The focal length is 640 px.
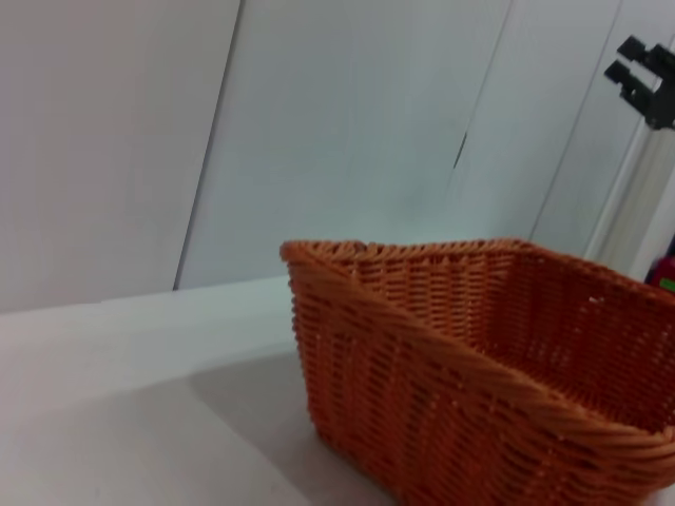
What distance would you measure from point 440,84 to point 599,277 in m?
0.299

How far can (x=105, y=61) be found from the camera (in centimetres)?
46.8

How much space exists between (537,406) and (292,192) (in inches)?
16.26

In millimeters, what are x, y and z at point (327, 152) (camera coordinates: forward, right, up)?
(671, -3, 108)

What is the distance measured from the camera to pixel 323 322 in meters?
0.394

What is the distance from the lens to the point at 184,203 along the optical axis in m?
0.572

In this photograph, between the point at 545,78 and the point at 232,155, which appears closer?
the point at 232,155

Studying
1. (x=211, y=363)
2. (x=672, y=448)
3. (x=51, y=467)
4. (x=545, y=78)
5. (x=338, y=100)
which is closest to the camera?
(x=672, y=448)

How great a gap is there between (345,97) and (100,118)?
25.9 centimetres

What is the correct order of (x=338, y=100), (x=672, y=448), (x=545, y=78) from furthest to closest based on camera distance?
(x=545, y=78) > (x=338, y=100) > (x=672, y=448)

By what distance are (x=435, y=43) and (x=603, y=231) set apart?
75.1 centimetres

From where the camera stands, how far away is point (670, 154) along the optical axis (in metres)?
1.217

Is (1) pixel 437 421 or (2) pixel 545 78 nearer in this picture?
(1) pixel 437 421

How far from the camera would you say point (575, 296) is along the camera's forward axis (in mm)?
609

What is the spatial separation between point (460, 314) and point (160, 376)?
26.9 centimetres

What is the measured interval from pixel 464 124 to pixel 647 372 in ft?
1.263

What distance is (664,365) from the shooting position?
0.571 metres

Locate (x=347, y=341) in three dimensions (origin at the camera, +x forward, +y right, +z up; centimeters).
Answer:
(38.1, 1.0, -5.1)

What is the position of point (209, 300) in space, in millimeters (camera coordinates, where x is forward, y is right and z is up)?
(615, -116, -43)

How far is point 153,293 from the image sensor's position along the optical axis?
23.33 inches

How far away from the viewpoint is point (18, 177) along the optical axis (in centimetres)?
45.8

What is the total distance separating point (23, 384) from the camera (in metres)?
0.418

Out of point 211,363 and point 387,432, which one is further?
point 211,363
